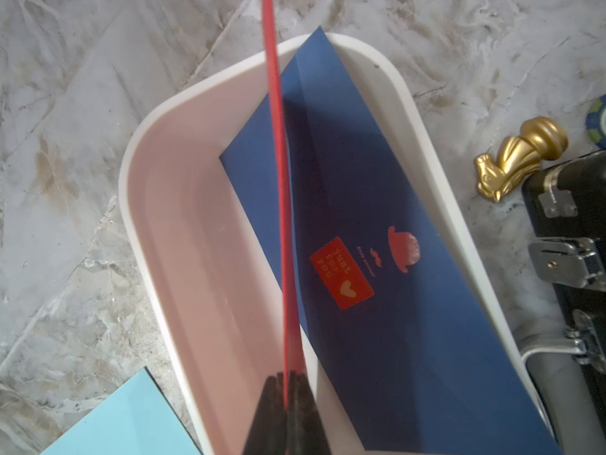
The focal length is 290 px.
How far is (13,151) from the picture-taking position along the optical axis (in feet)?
0.729

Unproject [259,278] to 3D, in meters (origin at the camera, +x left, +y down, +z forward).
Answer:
(0.033, 0.036, 0.213)

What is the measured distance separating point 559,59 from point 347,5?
15.4 centimetres

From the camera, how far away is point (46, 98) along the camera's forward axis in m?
0.222

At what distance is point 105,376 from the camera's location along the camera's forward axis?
21.5 centimetres

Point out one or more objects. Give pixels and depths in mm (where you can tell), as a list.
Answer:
- gold figurine (516, 160): 194 mm
- red envelope (278, 151)
- navy envelope (371, 305): 161 mm

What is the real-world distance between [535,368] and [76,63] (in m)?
0.408

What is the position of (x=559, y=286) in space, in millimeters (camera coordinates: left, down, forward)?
(-164, 36, 193)

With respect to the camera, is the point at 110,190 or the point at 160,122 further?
the point at 110,190

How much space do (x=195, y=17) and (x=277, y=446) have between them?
0.266 m

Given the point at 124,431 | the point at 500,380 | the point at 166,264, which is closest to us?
the point at 500,380

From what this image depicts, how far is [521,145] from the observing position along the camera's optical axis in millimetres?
191

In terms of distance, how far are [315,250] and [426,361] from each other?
3.07 inches

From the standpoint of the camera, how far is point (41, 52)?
0.733 ft

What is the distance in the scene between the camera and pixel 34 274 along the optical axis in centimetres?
21.9

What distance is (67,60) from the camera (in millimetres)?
223

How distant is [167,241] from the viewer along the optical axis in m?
0.169

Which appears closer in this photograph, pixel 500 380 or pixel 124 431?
pixel 500 380
